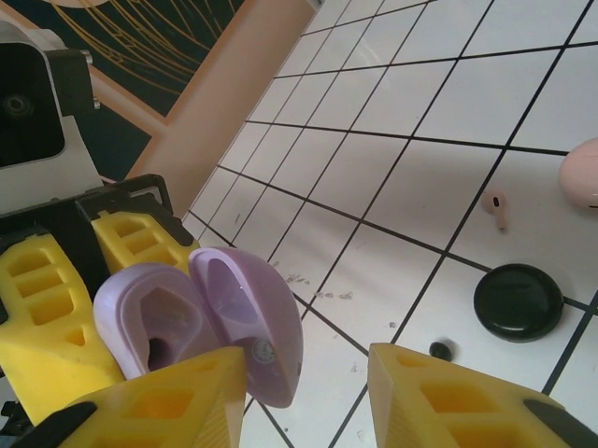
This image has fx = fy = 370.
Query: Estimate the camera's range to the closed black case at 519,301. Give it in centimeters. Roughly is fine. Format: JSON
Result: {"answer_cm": 22}
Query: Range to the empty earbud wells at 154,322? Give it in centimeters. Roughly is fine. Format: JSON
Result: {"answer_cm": 10}
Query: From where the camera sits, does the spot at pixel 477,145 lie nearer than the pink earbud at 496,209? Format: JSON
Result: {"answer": false}
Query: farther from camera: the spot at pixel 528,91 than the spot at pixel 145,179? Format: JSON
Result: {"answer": true}
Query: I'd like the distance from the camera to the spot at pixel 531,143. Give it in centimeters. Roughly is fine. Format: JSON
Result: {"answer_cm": 28}
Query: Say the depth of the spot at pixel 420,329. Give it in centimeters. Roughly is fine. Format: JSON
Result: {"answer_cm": 27}
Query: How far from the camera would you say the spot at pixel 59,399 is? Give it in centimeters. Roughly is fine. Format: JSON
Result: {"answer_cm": 10}
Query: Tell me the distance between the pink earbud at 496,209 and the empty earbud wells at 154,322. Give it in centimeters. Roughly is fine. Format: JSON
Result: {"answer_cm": 25}
